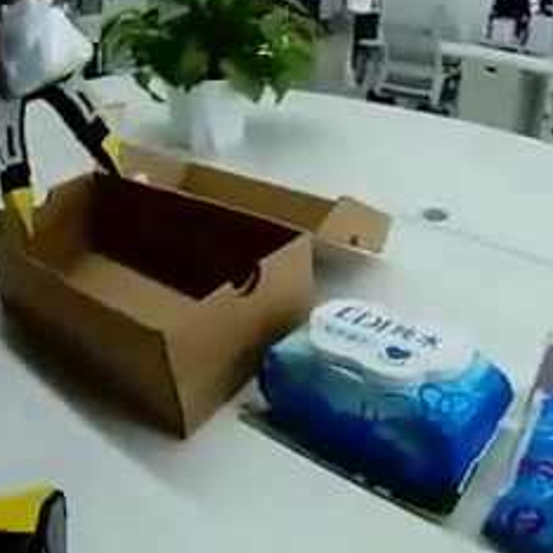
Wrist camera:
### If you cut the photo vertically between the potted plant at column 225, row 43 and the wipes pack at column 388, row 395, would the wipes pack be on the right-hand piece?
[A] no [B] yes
B

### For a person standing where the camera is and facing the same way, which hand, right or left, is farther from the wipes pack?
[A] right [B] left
B

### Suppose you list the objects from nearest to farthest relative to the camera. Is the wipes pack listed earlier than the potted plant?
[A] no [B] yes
B

